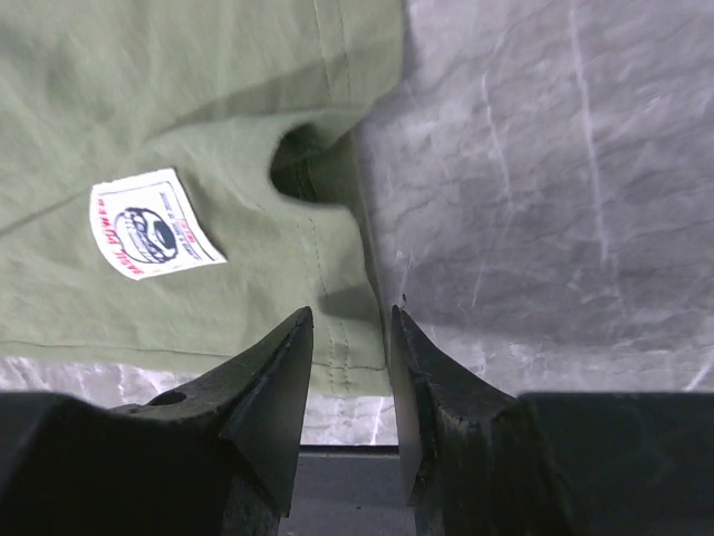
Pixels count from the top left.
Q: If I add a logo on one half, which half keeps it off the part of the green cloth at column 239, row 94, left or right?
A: right
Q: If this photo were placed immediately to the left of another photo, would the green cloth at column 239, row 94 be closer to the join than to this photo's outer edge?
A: no
